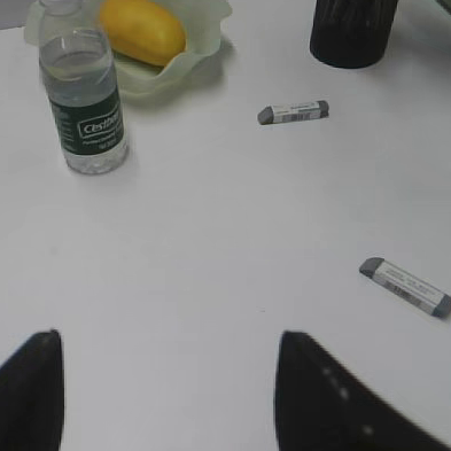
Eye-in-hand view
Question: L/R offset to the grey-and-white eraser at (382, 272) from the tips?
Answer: 16.0 centimeters to the right.

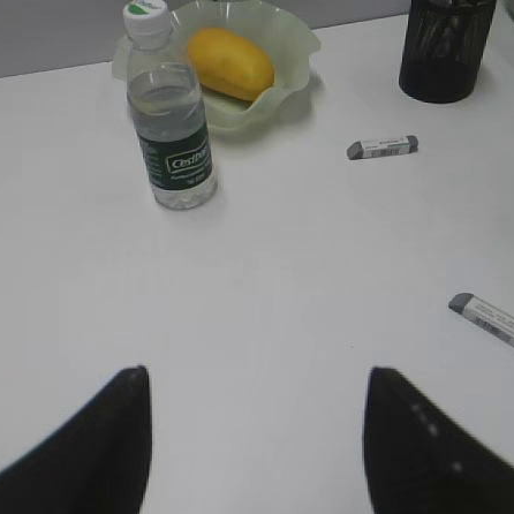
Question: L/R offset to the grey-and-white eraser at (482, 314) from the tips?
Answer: 16.6 centimeters to the right.

